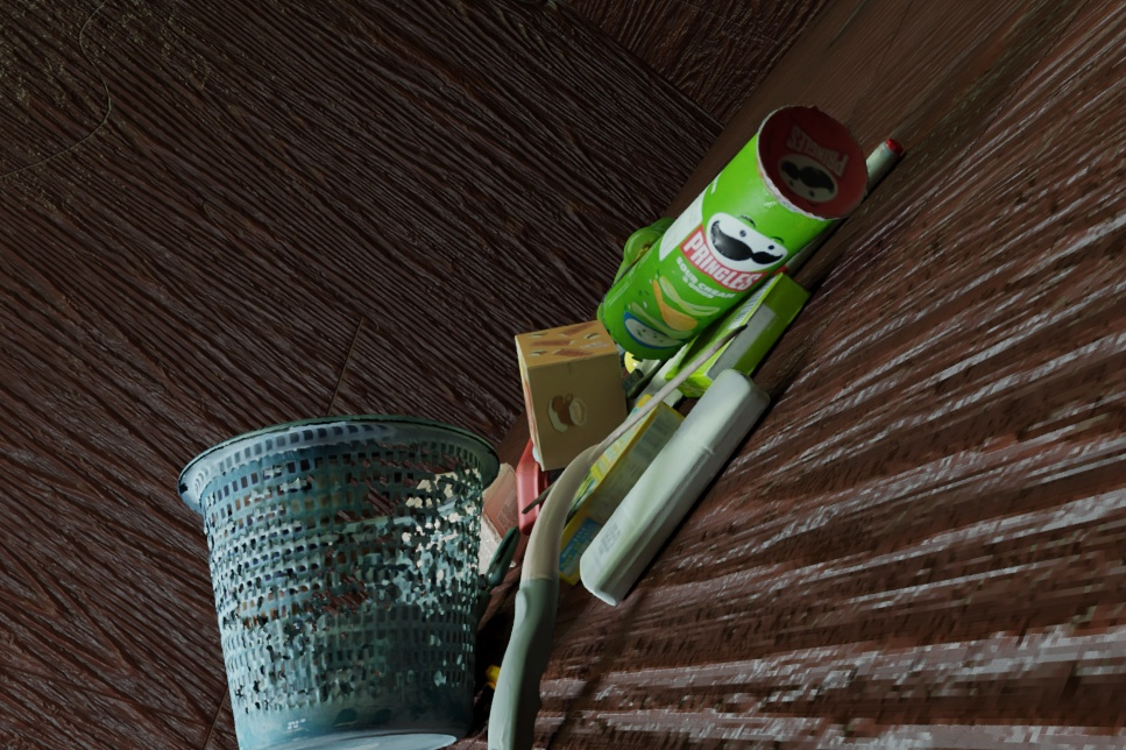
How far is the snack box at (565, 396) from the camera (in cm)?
89.7
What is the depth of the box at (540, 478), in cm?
101.6
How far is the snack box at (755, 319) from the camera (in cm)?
74.3
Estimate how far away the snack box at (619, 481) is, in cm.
76.7
